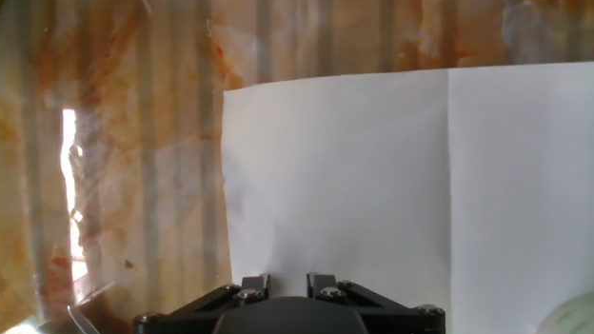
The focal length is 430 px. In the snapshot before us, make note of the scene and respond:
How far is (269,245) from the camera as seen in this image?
0.963 ft

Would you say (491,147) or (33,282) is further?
(33,282)

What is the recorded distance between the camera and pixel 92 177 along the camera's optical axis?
0.960ft

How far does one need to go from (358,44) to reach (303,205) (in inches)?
4.40

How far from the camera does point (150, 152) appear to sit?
29.0 cm

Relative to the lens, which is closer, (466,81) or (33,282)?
(466,81)

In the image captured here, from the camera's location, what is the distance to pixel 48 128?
0.29 meters

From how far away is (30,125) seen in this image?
0.29 metres

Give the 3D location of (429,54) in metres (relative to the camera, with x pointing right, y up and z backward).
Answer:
(0.086, 0.073, -0.278)

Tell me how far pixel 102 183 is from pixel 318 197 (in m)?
0.15

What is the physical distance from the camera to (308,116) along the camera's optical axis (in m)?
0.28

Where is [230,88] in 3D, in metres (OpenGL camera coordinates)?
(-0.044, 0.052, -0.284)

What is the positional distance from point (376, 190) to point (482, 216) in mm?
71

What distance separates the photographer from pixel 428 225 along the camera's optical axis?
0.29 meters

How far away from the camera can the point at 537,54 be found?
0.28 meters

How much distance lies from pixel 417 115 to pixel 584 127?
10.6 centimetres

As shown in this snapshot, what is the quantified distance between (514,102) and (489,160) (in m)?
0.04

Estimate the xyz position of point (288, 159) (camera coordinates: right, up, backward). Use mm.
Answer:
(-5, 5, -288)

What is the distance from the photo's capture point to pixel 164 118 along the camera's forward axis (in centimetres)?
28.7

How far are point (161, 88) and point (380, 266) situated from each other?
0.620 ft
